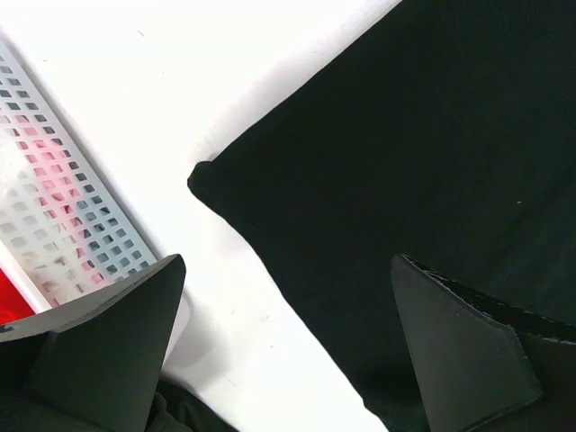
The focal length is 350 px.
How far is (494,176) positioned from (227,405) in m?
0.320

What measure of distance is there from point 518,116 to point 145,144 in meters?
0.230

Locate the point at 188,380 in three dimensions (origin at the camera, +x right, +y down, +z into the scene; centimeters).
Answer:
(-10.6, 16.6, 36.7)

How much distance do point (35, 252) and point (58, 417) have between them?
18.0 centimetres

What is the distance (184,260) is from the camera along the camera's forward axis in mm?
290

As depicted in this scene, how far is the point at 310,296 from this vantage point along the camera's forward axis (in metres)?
0.240

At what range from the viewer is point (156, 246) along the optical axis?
11.73 inches

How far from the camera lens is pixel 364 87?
0.563ft

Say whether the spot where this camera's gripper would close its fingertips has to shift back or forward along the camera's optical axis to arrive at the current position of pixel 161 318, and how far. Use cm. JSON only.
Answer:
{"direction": "back", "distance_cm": 2.5}

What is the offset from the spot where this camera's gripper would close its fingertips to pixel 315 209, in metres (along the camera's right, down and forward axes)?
(0.017, -0.025, 0.063)

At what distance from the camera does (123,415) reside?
97 millimetres

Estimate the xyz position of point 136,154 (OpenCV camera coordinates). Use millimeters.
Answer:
(-116, -51, 265)

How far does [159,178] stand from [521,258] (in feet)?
0.773

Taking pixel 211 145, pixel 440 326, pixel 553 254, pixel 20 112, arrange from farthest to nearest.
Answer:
pixel 20 112
pixel 211 145
pixel 553 254
pixel 440 326

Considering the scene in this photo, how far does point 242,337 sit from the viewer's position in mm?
297

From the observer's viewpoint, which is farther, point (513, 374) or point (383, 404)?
point (383, 404)

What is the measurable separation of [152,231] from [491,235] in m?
0.246

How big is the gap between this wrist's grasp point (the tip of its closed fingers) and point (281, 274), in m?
0.097

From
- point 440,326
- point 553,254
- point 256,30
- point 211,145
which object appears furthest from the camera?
point 211,145

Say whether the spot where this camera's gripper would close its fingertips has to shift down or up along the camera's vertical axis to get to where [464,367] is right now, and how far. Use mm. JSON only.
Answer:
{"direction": "down", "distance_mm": 19}

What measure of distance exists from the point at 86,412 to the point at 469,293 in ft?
0.333

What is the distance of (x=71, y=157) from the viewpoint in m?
0.271

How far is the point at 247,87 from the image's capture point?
201 mm

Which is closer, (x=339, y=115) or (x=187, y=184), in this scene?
(x=339, y=115)

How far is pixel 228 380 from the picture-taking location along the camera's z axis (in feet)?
1.092

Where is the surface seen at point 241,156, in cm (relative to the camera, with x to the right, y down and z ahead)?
(-2.9, -4.0, 21.8)

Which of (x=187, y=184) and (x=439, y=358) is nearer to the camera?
(x=439, y=358)
